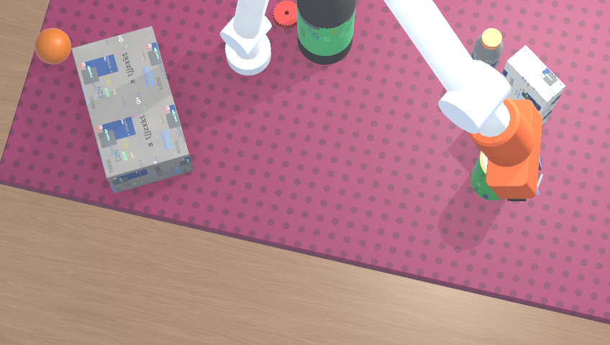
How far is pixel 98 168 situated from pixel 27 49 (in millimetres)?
1099

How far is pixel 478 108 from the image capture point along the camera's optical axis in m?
1.442

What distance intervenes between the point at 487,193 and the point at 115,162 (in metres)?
0.560

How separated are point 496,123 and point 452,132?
63.3 centimetres

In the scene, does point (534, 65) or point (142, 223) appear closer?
point (534, 65)

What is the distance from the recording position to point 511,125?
1.519 meters

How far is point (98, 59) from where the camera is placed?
2067 mm

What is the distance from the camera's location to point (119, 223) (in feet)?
9.910

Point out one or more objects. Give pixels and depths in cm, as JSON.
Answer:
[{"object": "box", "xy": [131, 110], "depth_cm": 204.5}]

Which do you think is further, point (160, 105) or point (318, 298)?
point (318, 298)

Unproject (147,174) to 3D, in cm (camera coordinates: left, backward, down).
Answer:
(23.8, -206.0, 0.3)

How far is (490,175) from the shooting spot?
159.4 cm

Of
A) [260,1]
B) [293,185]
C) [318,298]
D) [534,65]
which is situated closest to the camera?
[260,1]

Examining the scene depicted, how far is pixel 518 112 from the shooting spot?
1.524 m

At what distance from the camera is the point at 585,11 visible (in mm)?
2184

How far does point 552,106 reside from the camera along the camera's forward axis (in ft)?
6.675

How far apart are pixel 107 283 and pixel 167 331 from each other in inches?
6.71

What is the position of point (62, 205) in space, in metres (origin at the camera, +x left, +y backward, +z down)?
(0.538, -3.032, 0.073)
